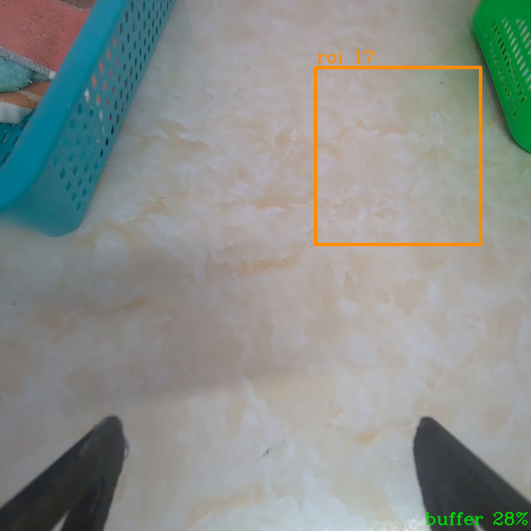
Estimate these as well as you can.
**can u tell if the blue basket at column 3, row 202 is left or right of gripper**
Left

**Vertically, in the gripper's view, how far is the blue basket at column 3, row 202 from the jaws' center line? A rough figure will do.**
6 centimetres up

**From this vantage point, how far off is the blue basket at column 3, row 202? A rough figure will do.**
Around 11 centimetres

